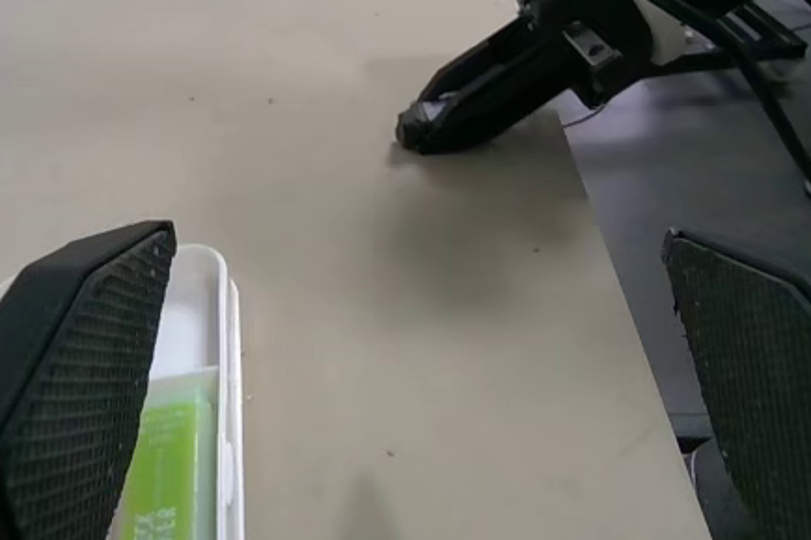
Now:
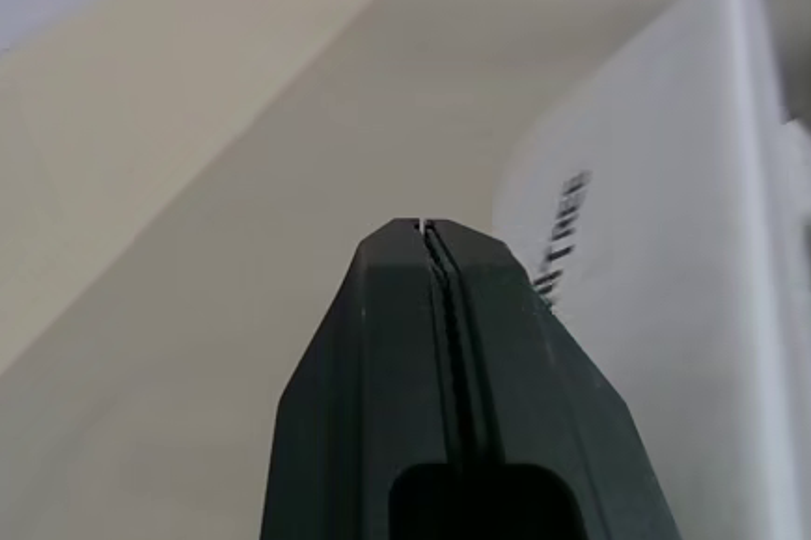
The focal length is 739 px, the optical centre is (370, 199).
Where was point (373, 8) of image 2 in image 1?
out of view
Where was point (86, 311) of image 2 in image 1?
out of view
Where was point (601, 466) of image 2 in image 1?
on the gripper
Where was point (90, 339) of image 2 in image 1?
out of view
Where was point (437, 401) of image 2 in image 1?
on the gripper
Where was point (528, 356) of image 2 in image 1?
on the gripper
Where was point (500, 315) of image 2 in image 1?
on the gripper
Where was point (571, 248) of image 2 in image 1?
out of view
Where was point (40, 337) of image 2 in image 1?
out of view
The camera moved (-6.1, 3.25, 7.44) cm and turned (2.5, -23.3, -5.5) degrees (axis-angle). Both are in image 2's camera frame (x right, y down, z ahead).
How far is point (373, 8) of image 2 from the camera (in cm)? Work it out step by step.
Same point in image 1: out of view, so can't triangulate
Estimated depth ~ 51.7 cm
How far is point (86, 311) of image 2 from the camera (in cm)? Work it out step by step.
Same point in image 1: out of view, so can't triangulate
Estimated depth ~ 28.3 cm
